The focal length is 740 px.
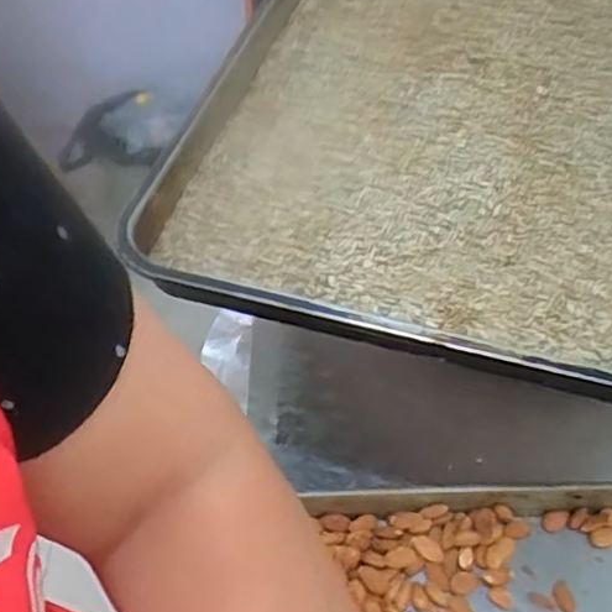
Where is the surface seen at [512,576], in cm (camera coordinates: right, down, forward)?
(14.1, 18.5, 48.3)

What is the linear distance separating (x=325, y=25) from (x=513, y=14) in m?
0.181

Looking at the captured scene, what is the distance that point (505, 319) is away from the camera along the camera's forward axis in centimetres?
45.8

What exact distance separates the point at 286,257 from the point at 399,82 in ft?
0.732

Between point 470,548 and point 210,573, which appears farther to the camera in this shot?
point 470,548

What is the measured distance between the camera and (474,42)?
66.7 cm

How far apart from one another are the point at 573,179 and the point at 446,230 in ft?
0.396

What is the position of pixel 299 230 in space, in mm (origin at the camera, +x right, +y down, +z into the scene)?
(-4, -50, 504)

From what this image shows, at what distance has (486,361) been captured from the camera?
401 millimetres

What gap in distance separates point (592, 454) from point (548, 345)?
0.575 ft

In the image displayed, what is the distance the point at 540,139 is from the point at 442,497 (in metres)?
0.290

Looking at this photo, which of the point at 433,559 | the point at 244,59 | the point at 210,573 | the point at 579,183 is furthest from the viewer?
the point at 244,59

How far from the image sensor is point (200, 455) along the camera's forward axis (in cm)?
27.0

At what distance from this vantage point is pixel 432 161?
557mm

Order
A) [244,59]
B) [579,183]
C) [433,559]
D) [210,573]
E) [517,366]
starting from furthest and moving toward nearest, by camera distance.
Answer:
1. [244,59]
2. [579,183]
3. [433,559]
4. [517,366]
5. [210,573]

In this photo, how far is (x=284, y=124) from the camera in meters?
0.588

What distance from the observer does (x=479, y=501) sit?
0.506m

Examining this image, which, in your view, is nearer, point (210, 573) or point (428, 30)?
point (210, 573)

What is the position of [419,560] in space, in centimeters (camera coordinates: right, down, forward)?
(7.8, 17.4, 48.7)

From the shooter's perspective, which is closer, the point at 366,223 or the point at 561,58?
the point at 366,223

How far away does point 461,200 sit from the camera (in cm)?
52.7

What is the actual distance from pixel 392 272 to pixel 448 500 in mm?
166

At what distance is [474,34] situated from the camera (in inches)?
26.53
